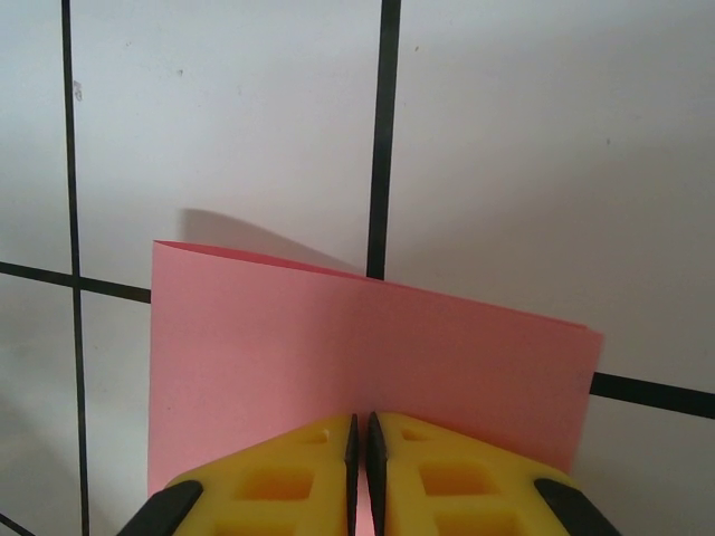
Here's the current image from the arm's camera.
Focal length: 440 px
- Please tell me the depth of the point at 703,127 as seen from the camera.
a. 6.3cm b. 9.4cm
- a. 6.3cm
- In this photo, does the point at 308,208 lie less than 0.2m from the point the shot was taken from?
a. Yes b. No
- a. Yes
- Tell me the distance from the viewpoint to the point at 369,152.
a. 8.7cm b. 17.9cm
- a. 8.7cm
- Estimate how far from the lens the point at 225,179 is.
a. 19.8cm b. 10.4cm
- b. 10.4cm
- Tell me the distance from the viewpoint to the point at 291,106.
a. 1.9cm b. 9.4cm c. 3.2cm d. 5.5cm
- b. 9.4cm
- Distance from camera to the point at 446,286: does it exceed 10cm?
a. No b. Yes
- a. No
